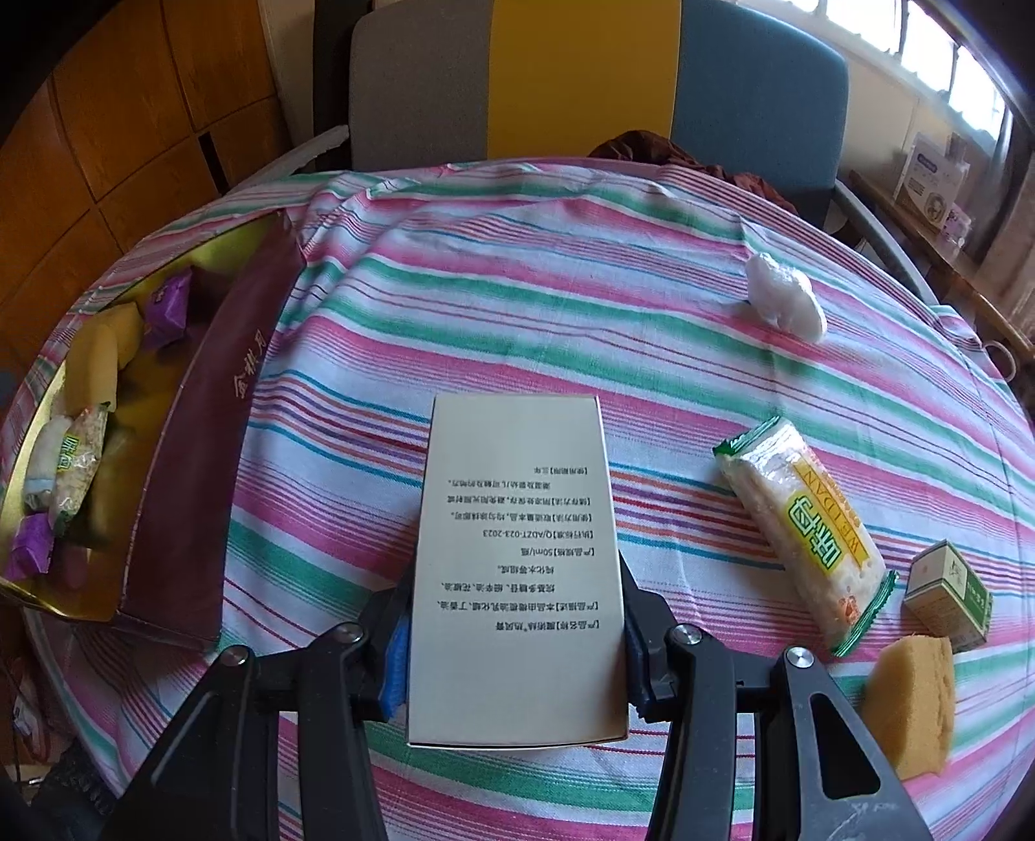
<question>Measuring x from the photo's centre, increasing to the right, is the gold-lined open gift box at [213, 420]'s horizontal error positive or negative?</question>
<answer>Negative.</answer>
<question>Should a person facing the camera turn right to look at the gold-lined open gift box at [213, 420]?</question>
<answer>Yes.</answer>
